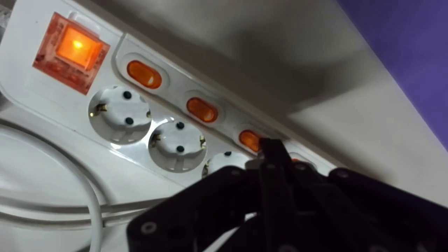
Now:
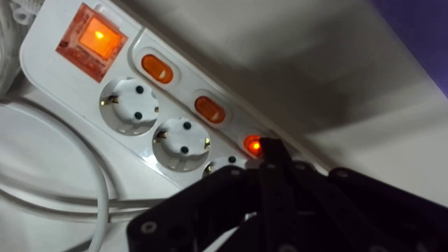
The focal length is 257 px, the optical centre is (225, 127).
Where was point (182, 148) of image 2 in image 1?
[178, 148]
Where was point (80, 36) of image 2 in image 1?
[57, 48]
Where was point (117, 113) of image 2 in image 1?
[107, 122]
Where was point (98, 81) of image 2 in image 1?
[84, 93]
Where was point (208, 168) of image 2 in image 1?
[206, 164]
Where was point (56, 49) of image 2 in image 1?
[33, 65]
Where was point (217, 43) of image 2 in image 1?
[200, 38]
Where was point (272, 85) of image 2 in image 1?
[258, 76]
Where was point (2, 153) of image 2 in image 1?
out of view
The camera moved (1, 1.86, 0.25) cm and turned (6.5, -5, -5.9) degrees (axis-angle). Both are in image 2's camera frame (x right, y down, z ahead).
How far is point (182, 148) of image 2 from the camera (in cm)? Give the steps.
In image 1: (178, 148)
Lens distortion: small
Without the rotation = (178, 148) rotated by (-6.5, 5, 5.9) degrees = (197, 173)
Shift in y = 173 − 148 = 25 px
Pixels from centre = 173 − 127 = 46 px
Depth = (focal length × move down − pixels from centre × move ahead) ÷ shift = (257 × 1.86 − 46 × 0.25) ÷ 25 = (478.02 − 11.5) ÷ 25 = 466.52 ÷ 25 = 18.7 cm
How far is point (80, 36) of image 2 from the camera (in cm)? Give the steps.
In image 1: (57, 48)
Lens distortion: small
Without the rotation = (57, 48) rotated by (-6.5, 5, 5.9) degrees = (98, 68)
Shift in y = 68 − 36 = 32 px
Pixels from centre = 68 − 127 = -59 px
Depth = (focal length × move down − pixels from centre × move ahead) ÷ shift = (257 × 1.86 − (-59) × 0.25) ÷ 32 = (478.02 − (-14.75)) ÷ 32 = 492.77 ÷ 32 = 15.4 cm
